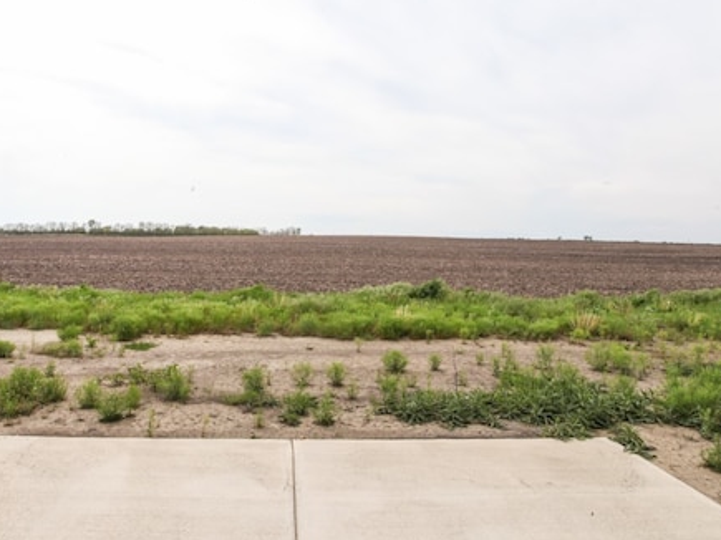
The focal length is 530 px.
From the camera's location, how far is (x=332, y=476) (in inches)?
161

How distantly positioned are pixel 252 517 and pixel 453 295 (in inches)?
528

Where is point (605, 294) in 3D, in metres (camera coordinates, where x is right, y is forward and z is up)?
(10.86, 25.48, -1.08)

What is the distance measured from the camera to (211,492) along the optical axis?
3.69 m

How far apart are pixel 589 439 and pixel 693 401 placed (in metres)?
1.81

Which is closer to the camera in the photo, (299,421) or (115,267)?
(299,421)

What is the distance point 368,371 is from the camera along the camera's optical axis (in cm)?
757

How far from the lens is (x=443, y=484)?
4.10 meters

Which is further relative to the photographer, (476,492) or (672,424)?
(672,424)

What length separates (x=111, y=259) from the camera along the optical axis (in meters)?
41.6

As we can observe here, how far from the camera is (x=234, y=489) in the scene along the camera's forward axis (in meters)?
3.77

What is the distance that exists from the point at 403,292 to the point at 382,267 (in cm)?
2333

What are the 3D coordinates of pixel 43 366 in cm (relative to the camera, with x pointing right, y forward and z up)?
(-449, 704, -138)

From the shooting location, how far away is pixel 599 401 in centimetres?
621

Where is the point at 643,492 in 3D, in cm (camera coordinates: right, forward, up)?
(206, 423, -164)

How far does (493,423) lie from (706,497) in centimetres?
180

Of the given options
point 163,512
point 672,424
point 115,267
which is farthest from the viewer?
point 115,267

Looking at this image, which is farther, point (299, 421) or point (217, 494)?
point (299, 421)

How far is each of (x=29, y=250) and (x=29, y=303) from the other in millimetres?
49902

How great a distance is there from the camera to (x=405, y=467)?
4328 mm

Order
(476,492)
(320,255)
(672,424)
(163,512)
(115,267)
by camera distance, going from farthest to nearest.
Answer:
(320,255) → (115,267) → (672,424) → (476,492) → (163,512)

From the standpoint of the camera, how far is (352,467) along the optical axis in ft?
14.0

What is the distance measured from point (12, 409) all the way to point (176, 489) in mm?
2616
